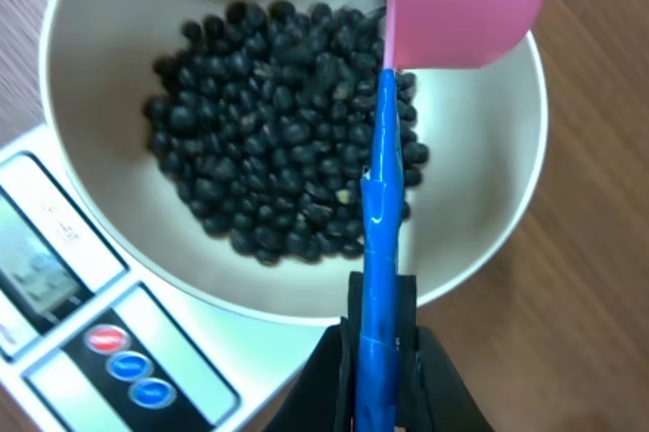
### does the gripper need to shift right to line up with the display
No.

### What is the distance between the camera and the white scale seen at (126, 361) in cm? No need to be exact.
Approximately 19 cm.

### Tell me the along-axis distance from the gripper's tips to the display. Give it in cm. No need to be exact.
Approximately 8 cm.

### From the end effector's own viewpoint, up or down to point at the white scale?
Down.

### How far left/right must the TCP travel to sit in line with the white scale in cm? No need to be exact.
10 cm left.

